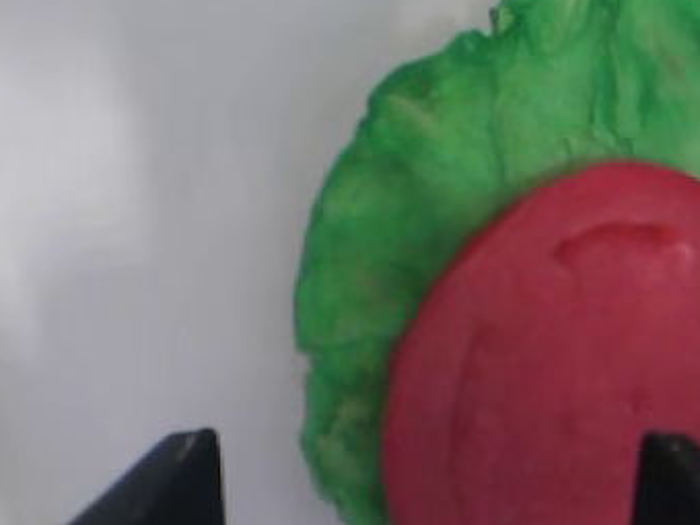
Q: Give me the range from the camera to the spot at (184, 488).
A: Roughly 10.3 centimeters.
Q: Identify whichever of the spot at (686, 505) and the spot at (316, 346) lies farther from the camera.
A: The spot at (316, 346).
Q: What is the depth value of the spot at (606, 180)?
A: Roughly 15.3 centimeters.
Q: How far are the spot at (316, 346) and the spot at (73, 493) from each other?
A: Roughly 5.1 centimeters.
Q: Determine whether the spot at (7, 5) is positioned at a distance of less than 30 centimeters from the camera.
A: Yes.
